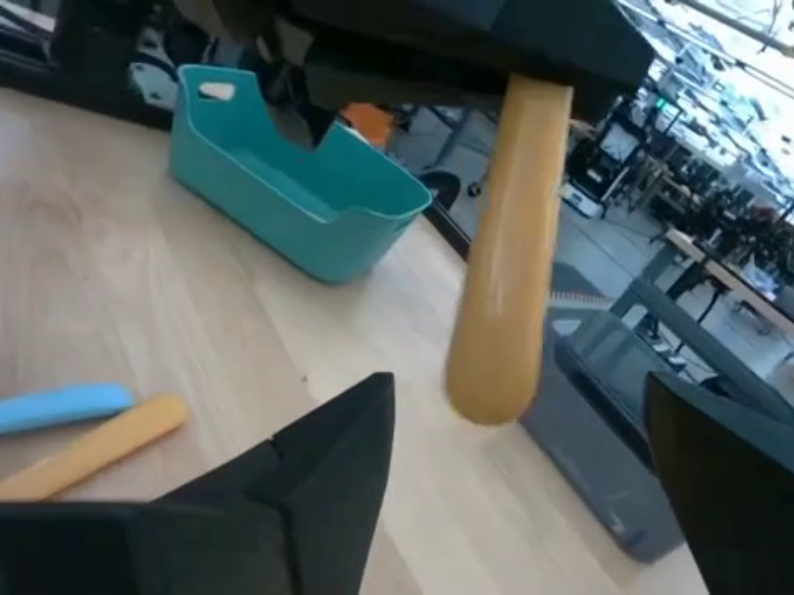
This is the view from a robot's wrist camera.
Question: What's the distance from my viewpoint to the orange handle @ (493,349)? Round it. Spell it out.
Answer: eight centimetres

